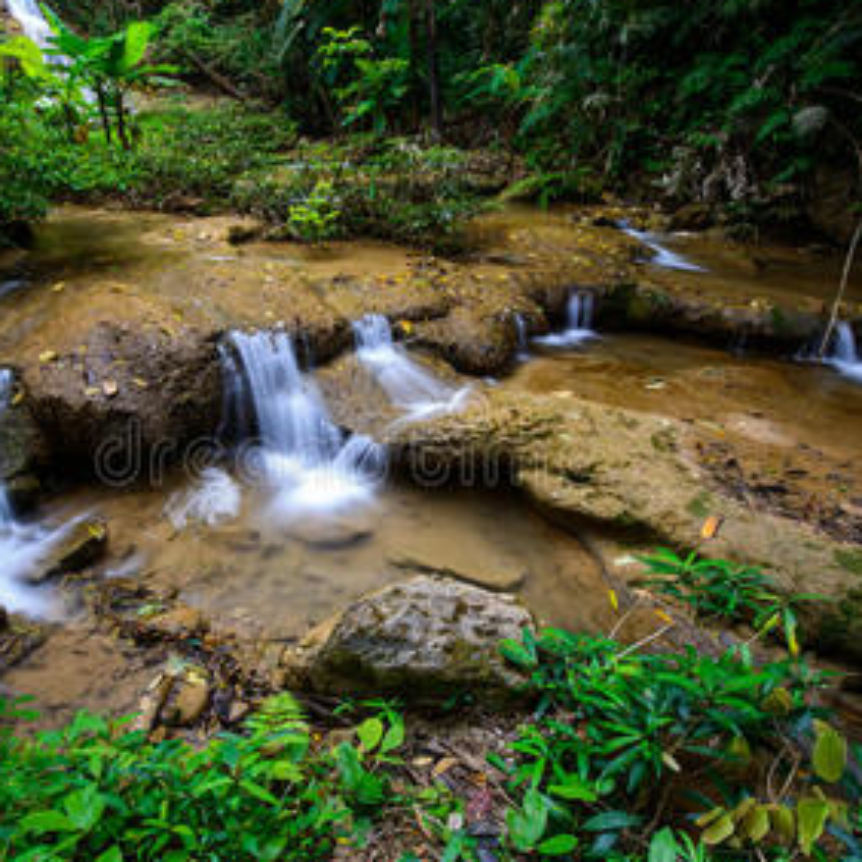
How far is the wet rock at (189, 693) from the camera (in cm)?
258.2
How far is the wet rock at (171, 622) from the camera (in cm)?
317.6
